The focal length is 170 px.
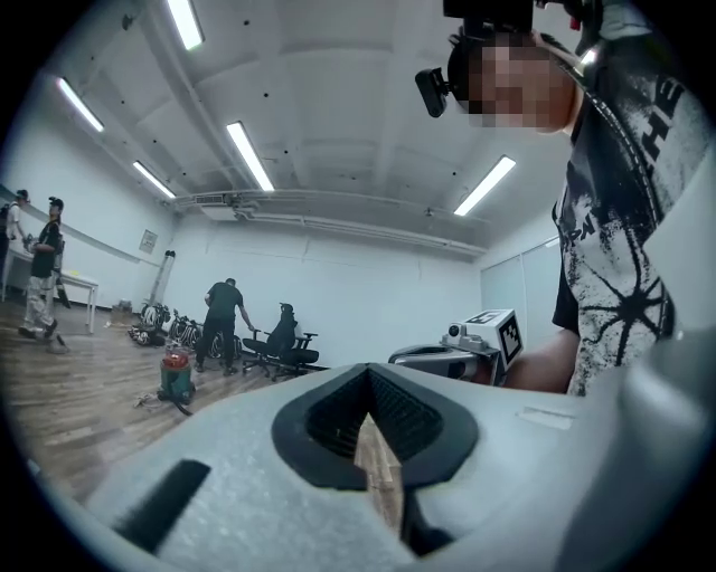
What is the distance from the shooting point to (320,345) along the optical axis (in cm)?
305.0

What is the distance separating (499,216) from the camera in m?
2.80

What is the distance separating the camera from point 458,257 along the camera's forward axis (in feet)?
12.06

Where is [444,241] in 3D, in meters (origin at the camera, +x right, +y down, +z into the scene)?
(1.593, -0.812, 3.115)

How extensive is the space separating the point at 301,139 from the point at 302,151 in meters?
0.26

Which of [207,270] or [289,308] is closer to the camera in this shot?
[289,308]

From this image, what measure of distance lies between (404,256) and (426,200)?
1.35 meters

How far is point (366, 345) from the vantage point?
3119 mm

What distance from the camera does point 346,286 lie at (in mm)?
3335

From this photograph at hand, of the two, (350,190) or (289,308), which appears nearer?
(289,308)

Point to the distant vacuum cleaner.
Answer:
[175,379]

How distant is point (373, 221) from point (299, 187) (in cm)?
177.1

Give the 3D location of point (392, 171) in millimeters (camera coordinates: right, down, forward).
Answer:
(531, -2091, 2823)

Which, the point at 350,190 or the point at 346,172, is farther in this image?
the point at 350,190

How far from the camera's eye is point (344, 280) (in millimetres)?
3354

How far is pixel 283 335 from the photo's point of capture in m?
2.29

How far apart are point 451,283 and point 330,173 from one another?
11.213 ft

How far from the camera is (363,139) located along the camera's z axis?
2.24m
